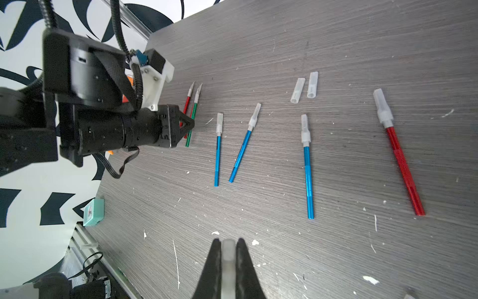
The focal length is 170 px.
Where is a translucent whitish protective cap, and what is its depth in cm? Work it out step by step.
Pixel: (384, 112)
Endpoints: (375, 89), (389, 127)
Size in the image = sqrt((389 - 375)^2 + (127 - 89)^2) = 40 px
Physical size: about 5.3 cm
Depth = focal length * physical size / size in the image = 170 * 5.3 / 40 = 22.5 cm
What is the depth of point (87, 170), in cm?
60.8
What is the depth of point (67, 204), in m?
0.577
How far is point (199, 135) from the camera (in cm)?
39.0
